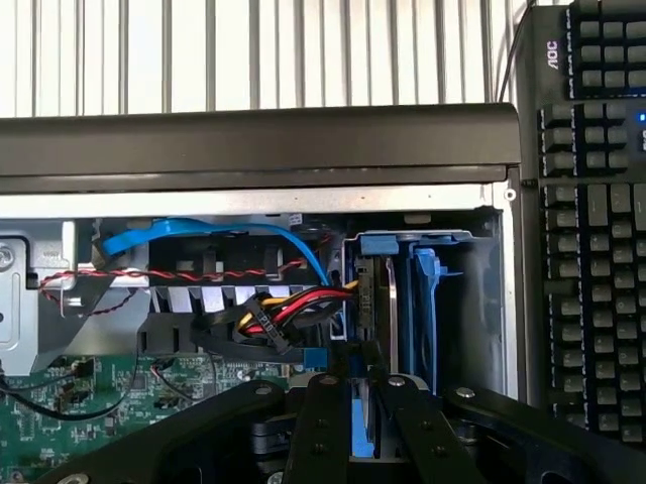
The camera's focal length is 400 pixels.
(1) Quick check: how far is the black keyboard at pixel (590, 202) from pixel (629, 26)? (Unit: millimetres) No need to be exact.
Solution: The 3D distance between the black keyboard at pixel (590, 202) and pixel (629, 26) comes to 140 millimeters.
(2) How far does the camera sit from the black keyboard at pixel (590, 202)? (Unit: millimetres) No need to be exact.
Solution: The black keyboard at pixel (590, 202) appears at a camera distance of 301 millimeters.
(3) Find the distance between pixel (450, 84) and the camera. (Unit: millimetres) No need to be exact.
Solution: The depth at pixel (450, 84) is 352 millimeters.
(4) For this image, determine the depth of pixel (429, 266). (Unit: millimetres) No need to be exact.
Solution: From the lens, pixel (429, 266) is about 200 millimeters away.
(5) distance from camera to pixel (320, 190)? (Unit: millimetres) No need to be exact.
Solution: The range from the camera to pixel (320, 190) is 170 millimeters.
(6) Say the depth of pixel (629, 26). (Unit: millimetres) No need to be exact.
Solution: Seen from the camera, pixel (629, 26) lies at a depth of 305 millimeters.
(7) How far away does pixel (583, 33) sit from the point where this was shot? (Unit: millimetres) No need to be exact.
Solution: Pixel (583, 33) lies at roughly 305 millimeters from the camera.
